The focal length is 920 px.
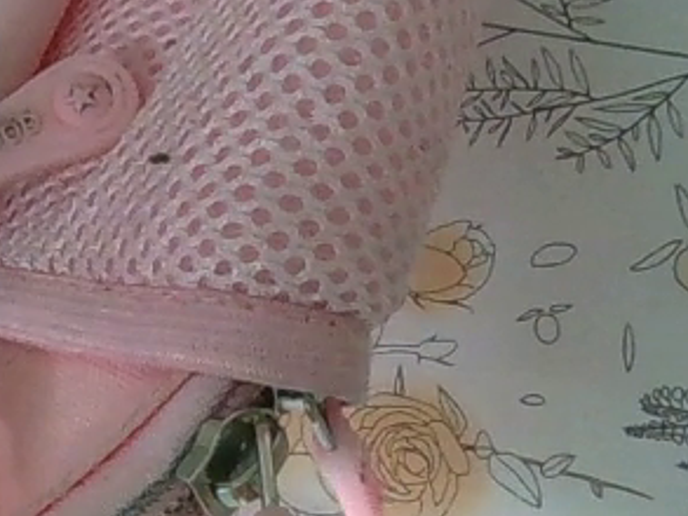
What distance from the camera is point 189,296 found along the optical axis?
9.5cm

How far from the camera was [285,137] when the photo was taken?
0.315 ft

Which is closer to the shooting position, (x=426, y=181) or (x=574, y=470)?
(x=426, y=181)

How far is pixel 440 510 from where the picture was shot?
17.1cm

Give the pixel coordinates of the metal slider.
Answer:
[231,465]

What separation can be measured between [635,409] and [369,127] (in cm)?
9.1

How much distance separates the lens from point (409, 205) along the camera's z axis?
0.10 m

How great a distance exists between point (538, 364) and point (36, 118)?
0.332 ft

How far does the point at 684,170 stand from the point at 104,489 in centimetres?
12.3

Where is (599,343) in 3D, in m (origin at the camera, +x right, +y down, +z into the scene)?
(0.046, 0.015, 0.168)

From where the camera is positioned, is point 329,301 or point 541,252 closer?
point 329,301

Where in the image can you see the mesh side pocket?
(294, 66)

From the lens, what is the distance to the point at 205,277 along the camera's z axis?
95 mm

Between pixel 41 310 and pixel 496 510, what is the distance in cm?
9.6

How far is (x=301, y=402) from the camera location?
0.10 metres

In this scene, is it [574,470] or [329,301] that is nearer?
[329,301]

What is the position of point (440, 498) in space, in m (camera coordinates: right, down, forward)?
(0.018, 0.045, 0.171)

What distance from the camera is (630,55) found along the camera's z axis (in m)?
0.18

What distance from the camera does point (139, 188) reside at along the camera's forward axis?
0.10m
